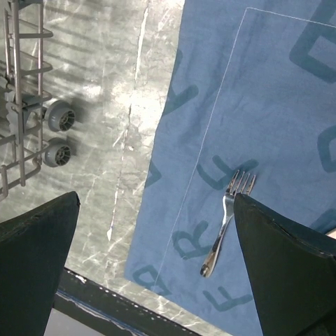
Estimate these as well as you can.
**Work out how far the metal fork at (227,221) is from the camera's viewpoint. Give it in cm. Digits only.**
30

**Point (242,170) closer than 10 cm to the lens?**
No

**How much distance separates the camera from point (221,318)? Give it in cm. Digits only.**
37

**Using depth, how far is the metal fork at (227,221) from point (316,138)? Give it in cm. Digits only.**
12

